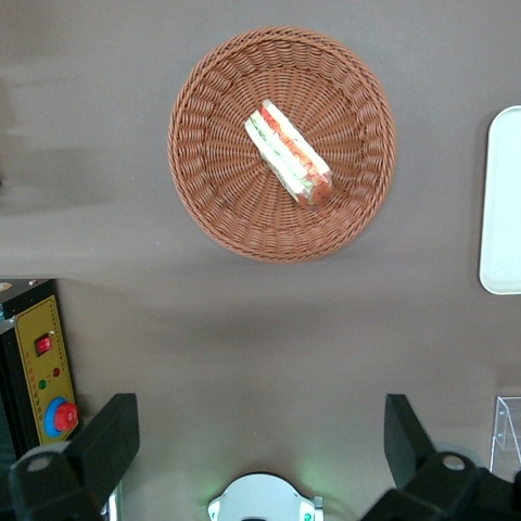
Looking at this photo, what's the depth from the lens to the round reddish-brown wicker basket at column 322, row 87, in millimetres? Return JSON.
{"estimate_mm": 560}
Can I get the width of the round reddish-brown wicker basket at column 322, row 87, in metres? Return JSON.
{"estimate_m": 0.291}
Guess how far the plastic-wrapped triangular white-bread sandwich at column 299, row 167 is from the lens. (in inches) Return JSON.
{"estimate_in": 19.2}
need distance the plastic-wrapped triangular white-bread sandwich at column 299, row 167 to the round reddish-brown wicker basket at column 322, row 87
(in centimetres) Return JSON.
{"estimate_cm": 14.7}
